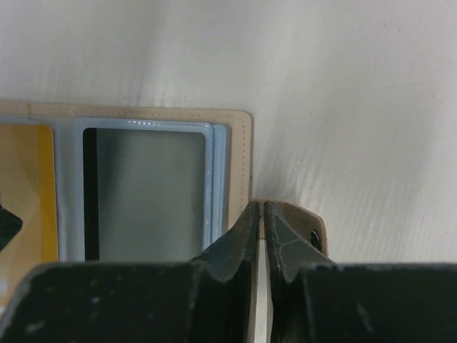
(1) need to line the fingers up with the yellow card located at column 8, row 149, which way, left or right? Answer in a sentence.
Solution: The yellow card located at column 8, row 149 lies to the gripper's left.
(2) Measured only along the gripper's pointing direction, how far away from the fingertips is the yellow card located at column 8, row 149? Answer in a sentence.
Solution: To be level with the yellow card located at column 8, row 149, the gripper must still advance 1.4 centimeters.
